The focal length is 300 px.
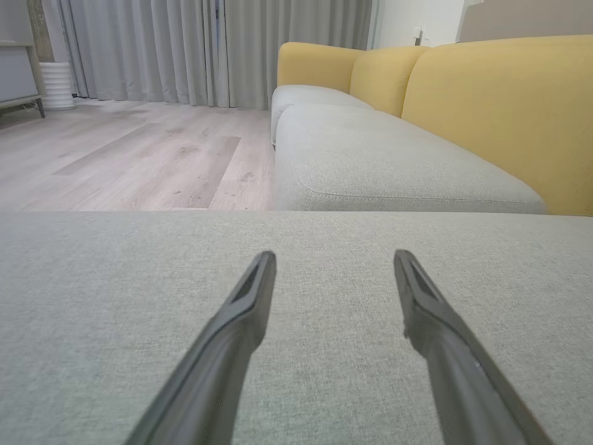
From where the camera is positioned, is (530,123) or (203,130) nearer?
(530,123)

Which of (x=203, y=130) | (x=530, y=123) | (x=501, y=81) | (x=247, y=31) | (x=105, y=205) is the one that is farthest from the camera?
(x=247, y=31)

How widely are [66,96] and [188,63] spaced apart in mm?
1110

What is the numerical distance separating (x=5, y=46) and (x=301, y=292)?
9.051 ft

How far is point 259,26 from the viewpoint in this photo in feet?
10.117

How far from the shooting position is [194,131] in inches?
88.94

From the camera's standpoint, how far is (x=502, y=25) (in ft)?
3.911

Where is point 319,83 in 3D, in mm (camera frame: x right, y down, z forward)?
(188, -1131, 2487)

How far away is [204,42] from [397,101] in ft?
7.940

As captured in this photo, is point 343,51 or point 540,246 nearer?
point 540,246

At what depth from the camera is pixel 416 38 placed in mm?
1998

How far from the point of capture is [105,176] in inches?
55.35

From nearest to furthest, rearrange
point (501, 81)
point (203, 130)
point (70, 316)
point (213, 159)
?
point (70, 316)
point (501, 81)
point (213, 159)
point (203, 130)

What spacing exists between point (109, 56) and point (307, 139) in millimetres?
3301

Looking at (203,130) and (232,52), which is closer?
(203,130)

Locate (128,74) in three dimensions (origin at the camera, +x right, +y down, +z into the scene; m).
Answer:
(-1.658, -1.472, 3.221)

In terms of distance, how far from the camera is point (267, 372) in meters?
0.155

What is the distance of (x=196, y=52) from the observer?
3156 millimetres

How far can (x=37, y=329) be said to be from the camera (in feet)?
0.595

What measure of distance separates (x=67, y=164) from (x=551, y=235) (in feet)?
6.000

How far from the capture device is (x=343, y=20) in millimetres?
3077

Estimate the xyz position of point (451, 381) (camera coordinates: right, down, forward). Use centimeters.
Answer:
(3.3, 3.4, 5.9)

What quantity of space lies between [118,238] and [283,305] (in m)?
0.171
